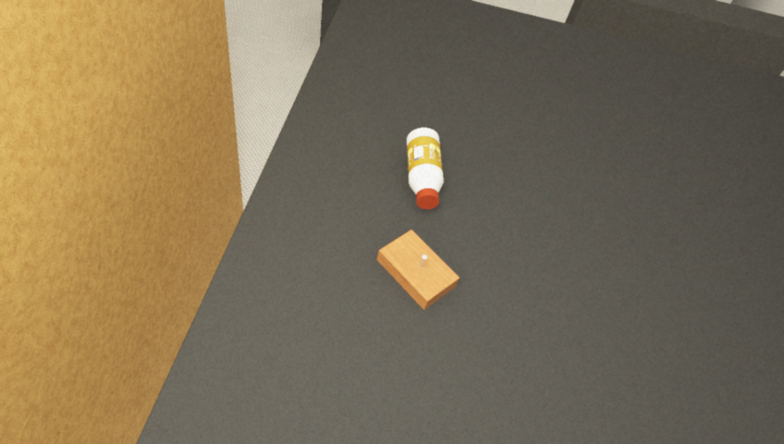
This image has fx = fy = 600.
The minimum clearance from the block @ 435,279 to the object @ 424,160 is 5 cm.
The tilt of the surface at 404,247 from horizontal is 0°.
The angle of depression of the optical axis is 52°.
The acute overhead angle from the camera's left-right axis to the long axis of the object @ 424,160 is 88°.
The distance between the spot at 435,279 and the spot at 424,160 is 18 cm.
